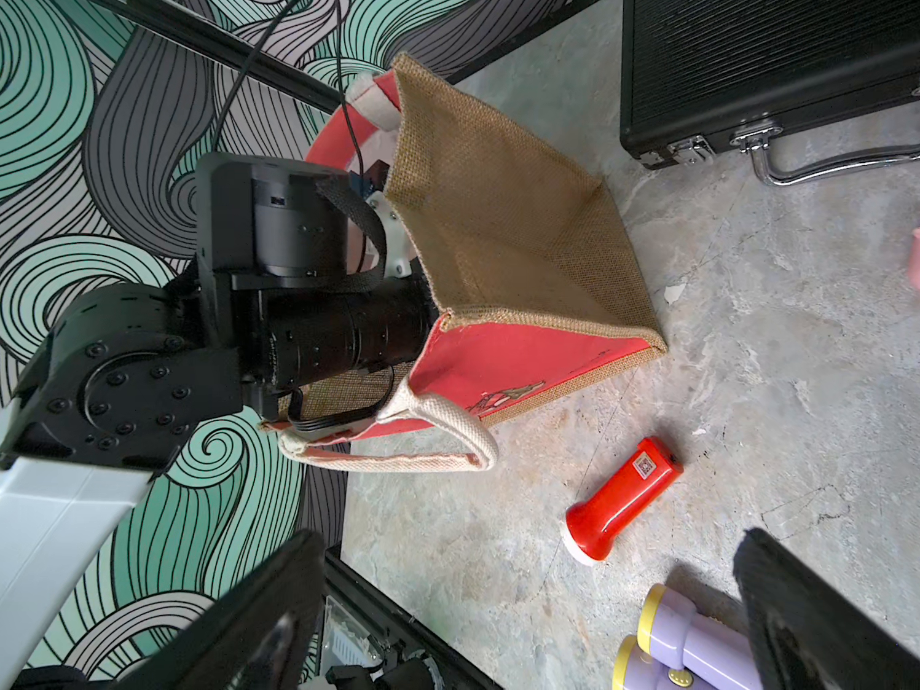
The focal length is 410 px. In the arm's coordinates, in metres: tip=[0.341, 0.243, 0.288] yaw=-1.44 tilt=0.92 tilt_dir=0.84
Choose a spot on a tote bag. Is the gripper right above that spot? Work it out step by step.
Tote bag: pixel (512, 220)
Spot straight below the gripper: (773, 450)
Offset right in the picture ≈ -0.139 m
Offset up in the picture ≈ 0.164 m
Picture right, in the arm's axes = (cos(yaw), sin(yaw)) = (cos(-1.44), sin(-1.44)) = (0.130, -0.991)
Picture up, in the arm's axes = (-sin(yaw), cos(yaw)) = (0.991, 0.130)
Move = offset right × picture right + offset up × picture up = -0.139 × (0.130, -0.991) + 0.164 × (0.991, 0.130) = (0.144, 0.159) m
Goal = tip + move = (0.341, 0.243) + (0.144, 0.159) = (0.485, 0.402) m
Distance to move = √(0.144² + 0.159²) = 0.215 m
Lined up (within 0.02 m)? 0.215 ≥ 0.02, so no
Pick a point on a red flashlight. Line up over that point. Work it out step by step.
Red flashlight: pixel (622, 496)
Spot straight below the gripper: (773, 450)
Offset right in the picture ≈ -0.108 m
Offset up in the picture ≈ -0.038 m
Picture right, in the arm's axes = (cos(yaw), sin(yaw)) = (cos(-1.44), sin(-1.44)) = (0.130, -0.991)
Picture up, in the arm's axes = (-sin(yaw), cos(yaw)) = (0.991, 0.130)
Move = offset right × picture right + offset up × picture up = -0.108 × (0.130, -0.991) + (-0.038) × (0.991, 0.130) = (-0.052, 0.102) m
Goal = tip + move = (0.341, 0.243) + (-0.052, 0.102) = (0.289, 0.345) m
Distance to move = √((-0.052)² + 0.102²) = 0.114 m
Lined up to begin with (within 0.02 m)? 0.114 ≥ 0.02, so no
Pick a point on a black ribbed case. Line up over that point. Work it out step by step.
Black ribbed case: pixel (813, 35)
Spot straight below the gripper: (773, 450)
Offset right in the picture ≈ 0.058 m
Offset up in the picture ≈ 0.252 m
Picture right, in the arm's axes = (cos(yaw), sin(yaw)) = (cos(-1.44), sin(-1.44)) = (0.130, -0.991)
Picture up, in the arm's axes = (-sin(yaw), cos(yaw)) = (0.991, 0.130)
Move = offset right × picture right + offset up × picture up = 0.058 × (0.130, -0.991) + 0.252 × (0.991, 0.130) = (0.257, -0.025) m
Goal = tip + move = (0.341, 0.243) + (0.257, -0.025) = (0.598, 0.218) m
Distance to move = √(0.257² + (-0.025)²) = 0.258 m
Lined up to begin with (within 0.02 m)? 0.258 ≥ 0.02, so no
